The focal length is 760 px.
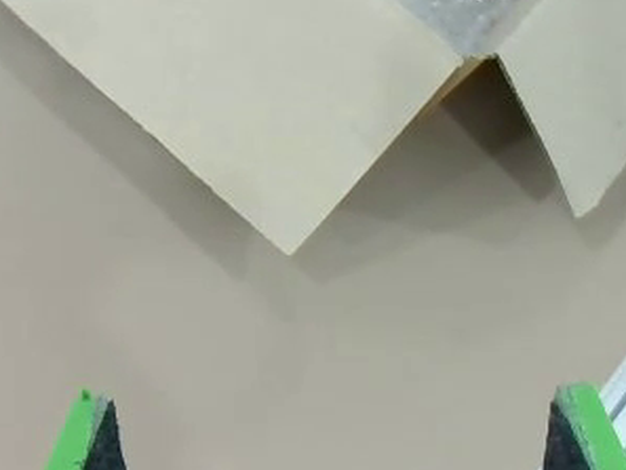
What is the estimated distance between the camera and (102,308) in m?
0.391

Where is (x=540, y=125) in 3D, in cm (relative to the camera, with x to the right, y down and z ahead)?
(10.4, -5.0, 33.7)

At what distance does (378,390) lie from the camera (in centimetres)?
40.2

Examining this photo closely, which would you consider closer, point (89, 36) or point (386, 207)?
point (89, 36)

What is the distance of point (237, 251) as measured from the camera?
0.401 meters

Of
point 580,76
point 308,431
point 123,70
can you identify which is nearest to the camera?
point 580,76

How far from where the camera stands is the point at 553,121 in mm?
341

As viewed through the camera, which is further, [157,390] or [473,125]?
[473,125]

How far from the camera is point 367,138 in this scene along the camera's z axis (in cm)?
34.2

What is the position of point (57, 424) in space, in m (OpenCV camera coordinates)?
(-0.135, 0.102, 0.383)

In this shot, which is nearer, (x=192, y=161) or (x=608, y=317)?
(x=192, y=161)

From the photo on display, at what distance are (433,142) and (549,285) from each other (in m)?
0.104

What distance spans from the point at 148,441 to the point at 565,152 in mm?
258

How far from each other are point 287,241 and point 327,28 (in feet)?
0.348

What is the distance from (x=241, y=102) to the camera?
1.160 feet

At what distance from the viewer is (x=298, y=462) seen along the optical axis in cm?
39.4

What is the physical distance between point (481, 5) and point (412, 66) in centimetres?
10.9

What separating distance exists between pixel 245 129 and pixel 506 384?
0.200m

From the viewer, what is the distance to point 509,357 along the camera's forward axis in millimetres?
412

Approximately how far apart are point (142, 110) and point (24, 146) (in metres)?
0.076

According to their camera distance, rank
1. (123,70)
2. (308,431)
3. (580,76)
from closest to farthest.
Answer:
1. (580,76)
2. (123,70)
3. (308,431)

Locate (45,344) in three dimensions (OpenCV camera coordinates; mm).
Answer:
(-141, 59, 386)

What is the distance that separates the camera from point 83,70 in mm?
374
